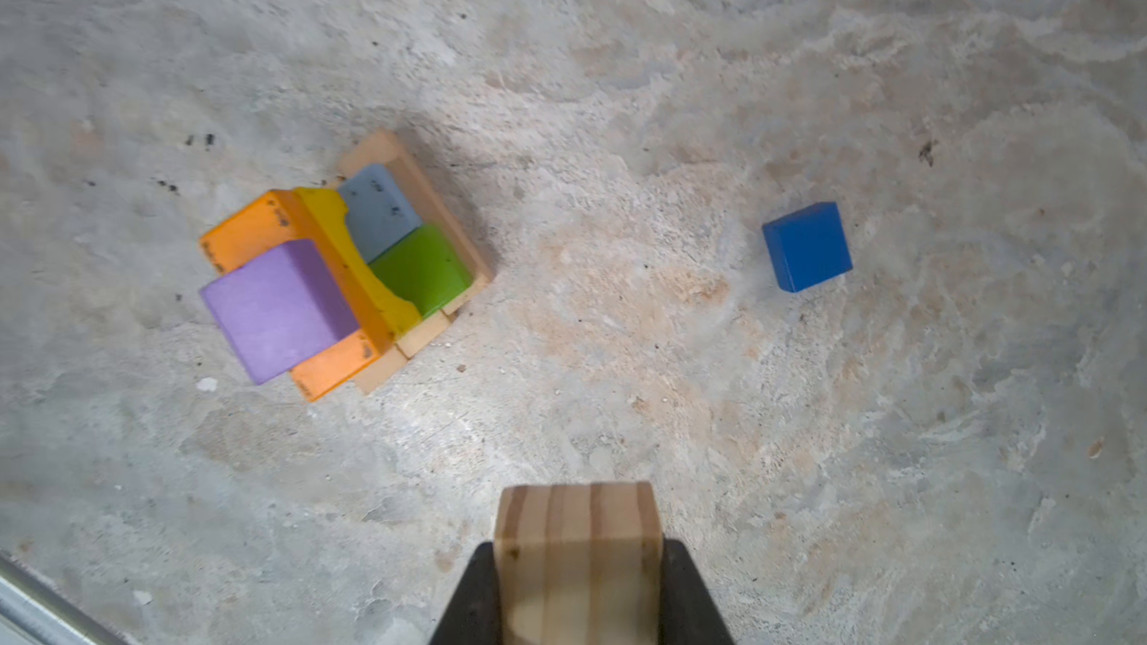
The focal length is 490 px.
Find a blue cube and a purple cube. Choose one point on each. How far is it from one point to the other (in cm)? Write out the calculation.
Blue cube: pixel (807, 246), depth ≈ 21.7 cm
Purple cube: pixel (277, 308), depth ≈ 13.7 cm
Difference in the image plane ≈ 18.6 cm
Depth difference = 21.7 − 13.7 = 8.0 cm
Straight-line distance = √(difference in the image plane² + depth difference²) = √(18.6² + 8.0²) = 20.2 cm
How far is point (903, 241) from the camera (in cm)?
23.5
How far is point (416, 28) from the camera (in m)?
0.211
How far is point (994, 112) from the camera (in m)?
0.228
